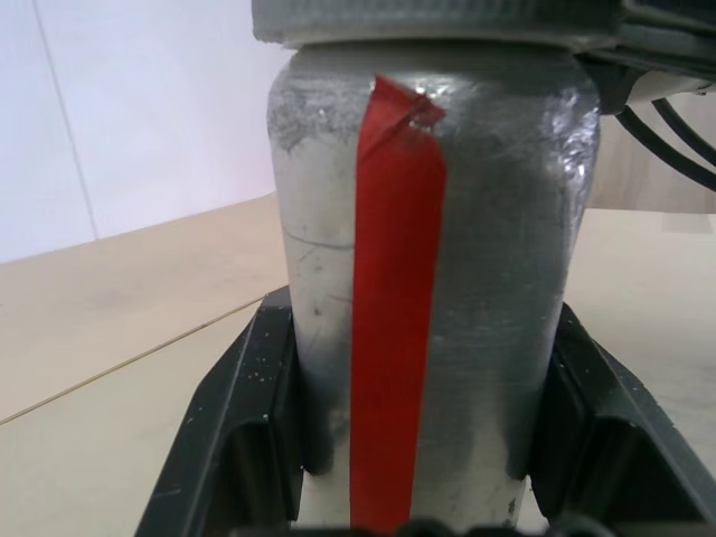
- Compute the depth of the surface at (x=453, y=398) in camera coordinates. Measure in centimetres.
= 6.2
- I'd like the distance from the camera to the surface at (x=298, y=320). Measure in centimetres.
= 6.7
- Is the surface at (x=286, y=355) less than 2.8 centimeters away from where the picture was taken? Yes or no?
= No
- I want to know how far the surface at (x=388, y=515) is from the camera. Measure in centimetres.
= 7.1
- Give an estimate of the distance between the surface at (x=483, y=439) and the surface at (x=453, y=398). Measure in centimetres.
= 1.0
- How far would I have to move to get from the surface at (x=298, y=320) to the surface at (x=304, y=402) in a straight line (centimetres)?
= 1.4
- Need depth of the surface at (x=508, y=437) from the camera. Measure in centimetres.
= 6.7
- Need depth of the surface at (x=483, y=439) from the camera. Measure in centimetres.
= 6.5
